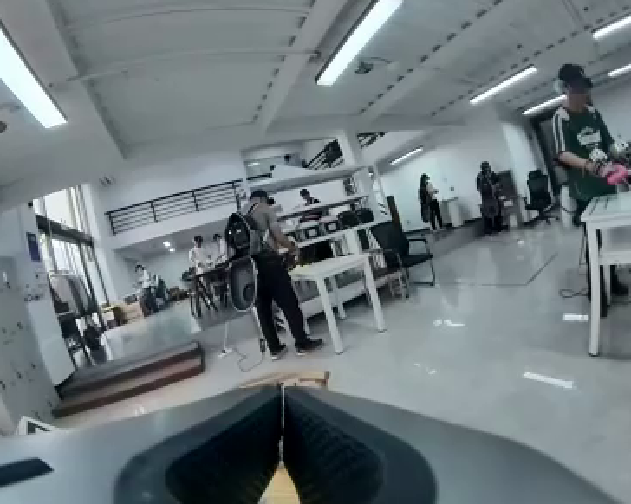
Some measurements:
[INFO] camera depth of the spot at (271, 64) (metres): 2.41
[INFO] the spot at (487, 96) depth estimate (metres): 3.59
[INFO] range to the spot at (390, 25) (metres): 2.22
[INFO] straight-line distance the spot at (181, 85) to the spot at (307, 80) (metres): 1.50
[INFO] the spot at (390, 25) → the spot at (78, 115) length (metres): 3.19
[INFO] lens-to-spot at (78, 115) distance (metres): 1.70
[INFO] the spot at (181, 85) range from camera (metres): 2.19
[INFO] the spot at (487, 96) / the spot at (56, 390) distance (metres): 7.30
